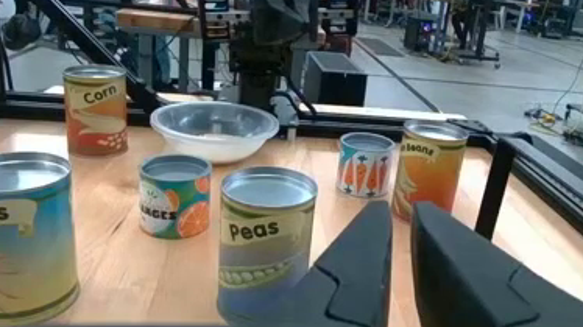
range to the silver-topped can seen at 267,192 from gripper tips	24.4 cm.
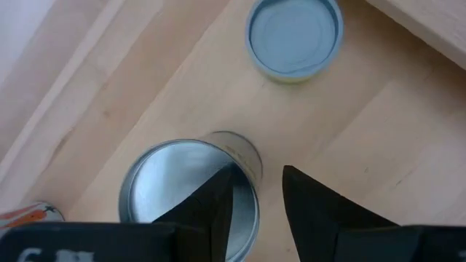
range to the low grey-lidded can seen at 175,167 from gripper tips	3.9 cm.
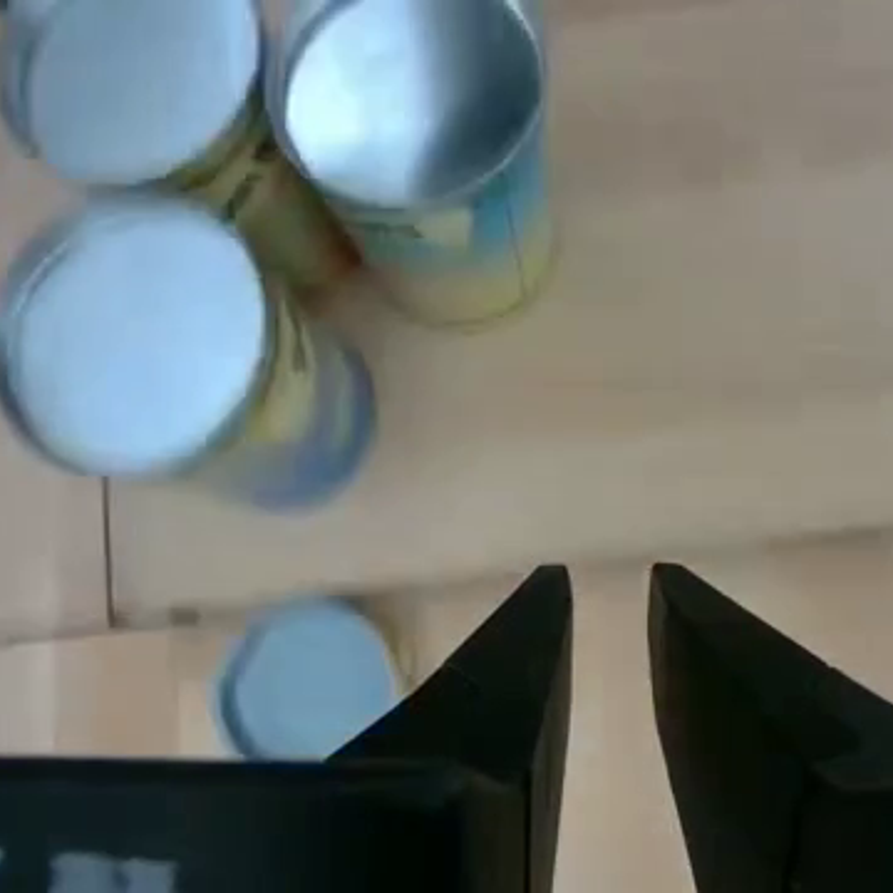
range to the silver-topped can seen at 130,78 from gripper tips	16.9 cm.
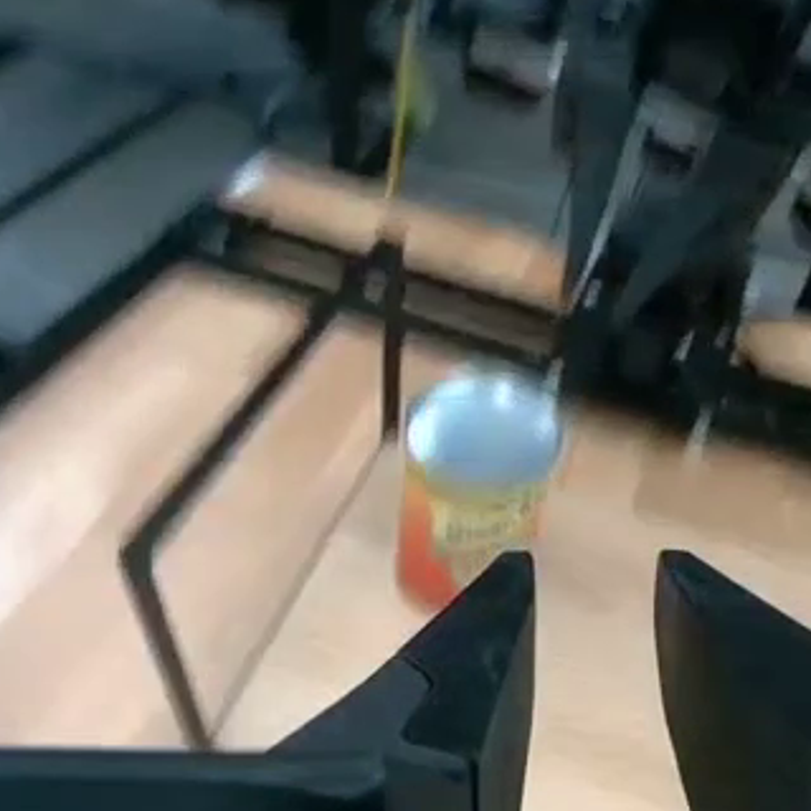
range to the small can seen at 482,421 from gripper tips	24.9 cm.
